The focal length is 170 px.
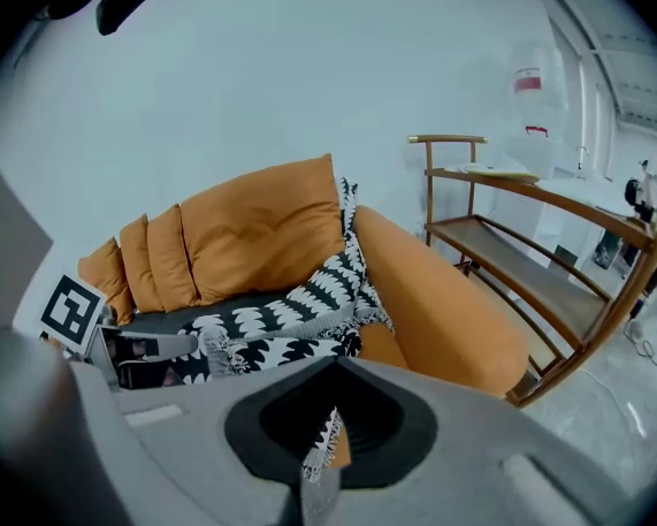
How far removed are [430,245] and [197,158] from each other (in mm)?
971

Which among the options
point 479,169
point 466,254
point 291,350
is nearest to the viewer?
point 291,350

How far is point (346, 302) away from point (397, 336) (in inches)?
4.98

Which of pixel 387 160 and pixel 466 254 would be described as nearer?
pixel 466 254

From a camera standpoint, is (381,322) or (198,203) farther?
(198,203)

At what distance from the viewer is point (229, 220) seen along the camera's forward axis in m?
0.445

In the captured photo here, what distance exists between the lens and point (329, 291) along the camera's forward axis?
1.167ft

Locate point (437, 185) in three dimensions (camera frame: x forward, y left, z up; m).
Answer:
(0.649, -0.470, 0.343)

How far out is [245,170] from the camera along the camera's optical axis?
54.0 cm

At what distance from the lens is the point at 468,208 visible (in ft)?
2.039

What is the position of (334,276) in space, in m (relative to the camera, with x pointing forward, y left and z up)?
(0.389, -0.013, -0.031)

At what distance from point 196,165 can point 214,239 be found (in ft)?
1.021

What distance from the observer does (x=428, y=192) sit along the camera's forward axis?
58.1 cm

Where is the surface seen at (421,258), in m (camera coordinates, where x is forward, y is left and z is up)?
(0.270, -0.156, 0.009)

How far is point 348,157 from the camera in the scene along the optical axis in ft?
1.872

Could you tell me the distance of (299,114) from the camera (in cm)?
47.8

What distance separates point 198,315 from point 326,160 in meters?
0.589

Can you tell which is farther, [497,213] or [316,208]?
[497,213]

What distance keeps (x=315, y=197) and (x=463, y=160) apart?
0.637 metres

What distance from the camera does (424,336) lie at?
21.5cm

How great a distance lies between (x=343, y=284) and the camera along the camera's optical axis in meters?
0.376

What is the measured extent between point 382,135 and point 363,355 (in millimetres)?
695

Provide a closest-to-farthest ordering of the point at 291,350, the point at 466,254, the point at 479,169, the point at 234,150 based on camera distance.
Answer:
1. the point at 291,350
2. the point at 479,169
3. the point at 466,254
4. the point at 234,150
